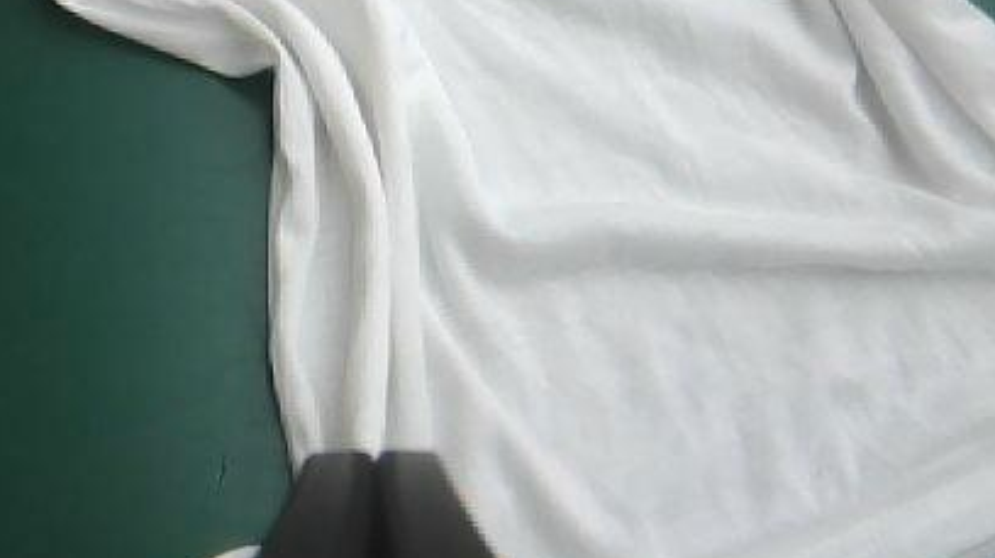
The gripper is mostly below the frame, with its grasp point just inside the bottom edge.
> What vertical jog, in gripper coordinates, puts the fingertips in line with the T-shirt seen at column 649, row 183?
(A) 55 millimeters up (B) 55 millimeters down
B
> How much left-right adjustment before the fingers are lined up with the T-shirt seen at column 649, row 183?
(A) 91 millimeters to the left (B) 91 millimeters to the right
B
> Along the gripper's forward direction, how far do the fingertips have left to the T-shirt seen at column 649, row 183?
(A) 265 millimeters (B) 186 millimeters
A
